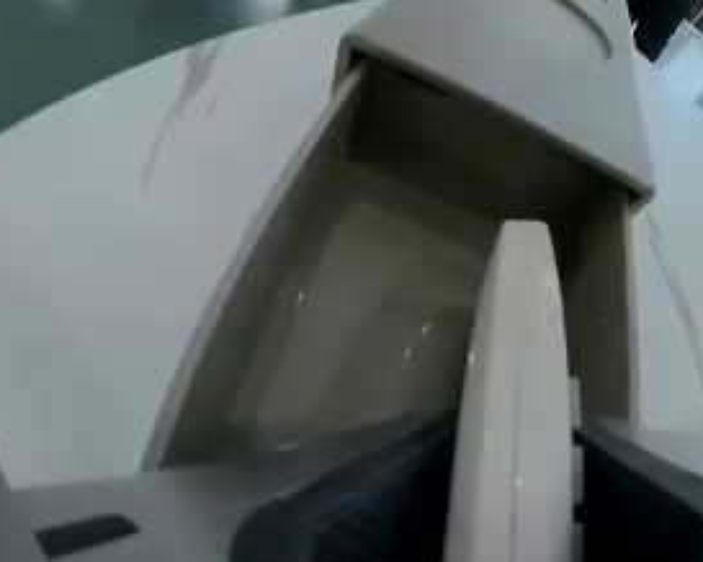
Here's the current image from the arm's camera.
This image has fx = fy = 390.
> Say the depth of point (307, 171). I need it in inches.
around 4.4 in
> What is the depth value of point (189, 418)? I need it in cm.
around 8.7 cm
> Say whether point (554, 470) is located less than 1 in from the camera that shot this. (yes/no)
no
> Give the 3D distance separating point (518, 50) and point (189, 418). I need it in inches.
around 6.2 in
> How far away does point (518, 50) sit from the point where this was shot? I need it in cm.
around 12.4 cm
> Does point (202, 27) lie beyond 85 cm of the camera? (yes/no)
yes
